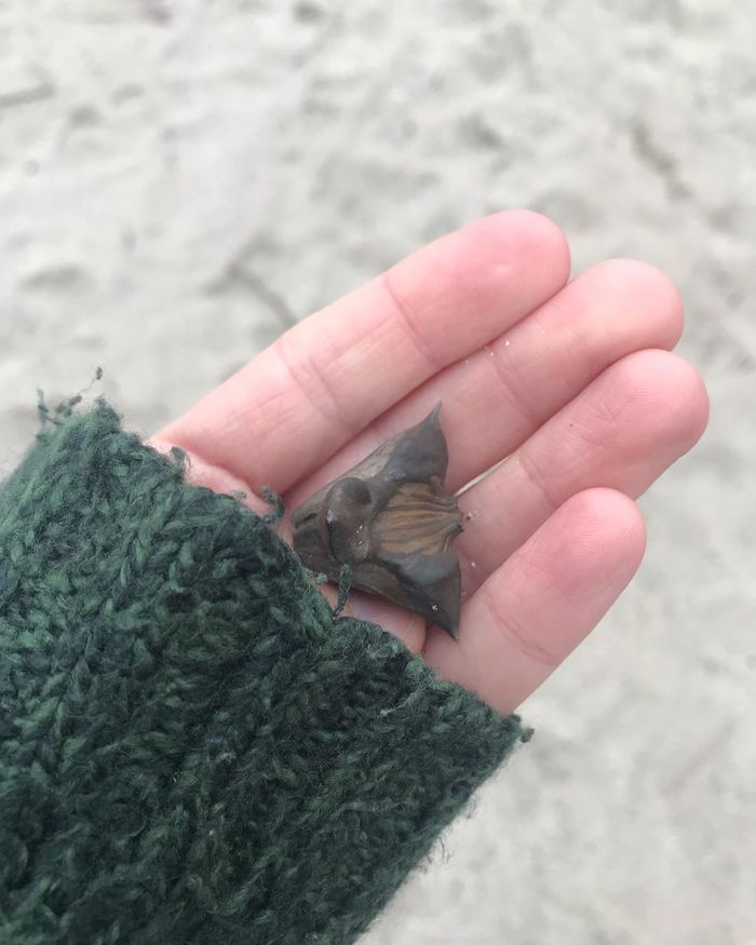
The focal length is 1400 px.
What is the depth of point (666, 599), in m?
0.315
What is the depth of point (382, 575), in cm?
24.9
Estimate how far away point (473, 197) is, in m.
0.330
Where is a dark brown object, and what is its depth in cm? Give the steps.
Position in the image: (391, 525)
Opposite edges: (376, 449), (408, 609)
Apparent span = sqrt((408 - 376)^2 + (609 - 449)^2) = 163 px
True span ≈ 2.9 cm
Distance = focal length * true span / apparent span = 1400 * 2.9 / 163 = 24.9 cm
